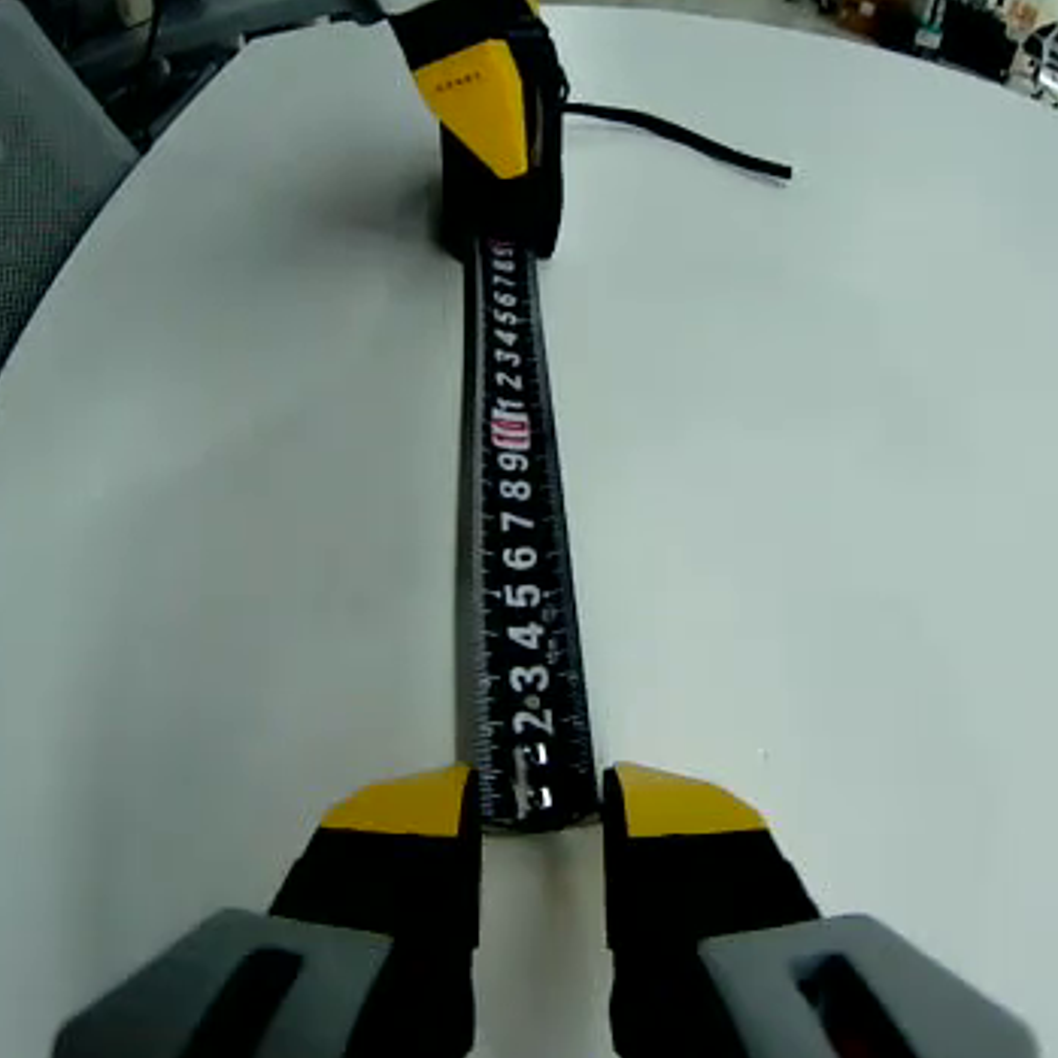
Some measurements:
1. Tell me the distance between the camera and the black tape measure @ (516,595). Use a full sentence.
Relative to the camera, the black tape measure @ (516,595) sits at a depth of 14.1 cm.
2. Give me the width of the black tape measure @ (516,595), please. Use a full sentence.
The estimated width of the black tape measure @ (516,595) is 2.5 cm.
